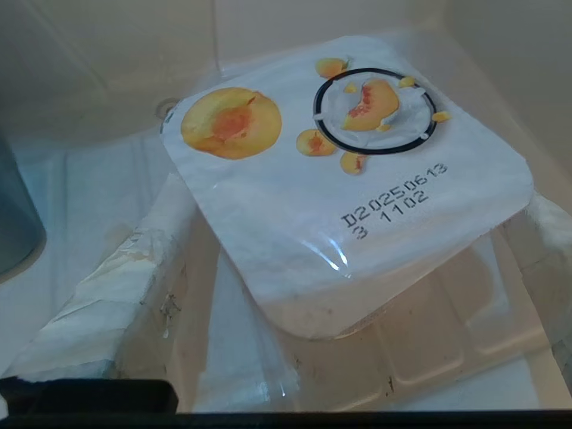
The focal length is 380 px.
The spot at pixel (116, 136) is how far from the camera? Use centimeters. The z-distance from the camera to the spot at pixel (116, 136) is 17.5 centimeters.
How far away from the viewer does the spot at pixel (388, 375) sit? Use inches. The range from the camera to the spot at pixel (388, 375) is 4.5 inches.
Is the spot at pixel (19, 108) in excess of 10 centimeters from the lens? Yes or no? Yes
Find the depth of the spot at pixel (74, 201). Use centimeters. The spot at pixel (74, 201) is at a depth of 15.6 centimeters.
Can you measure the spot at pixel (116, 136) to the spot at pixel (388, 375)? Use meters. Measured in 3D, the distance from the spot at pixel (116, 136) to the spot at pixel (388, 375) is 0.145 meters.
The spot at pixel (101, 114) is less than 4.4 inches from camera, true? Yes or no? No
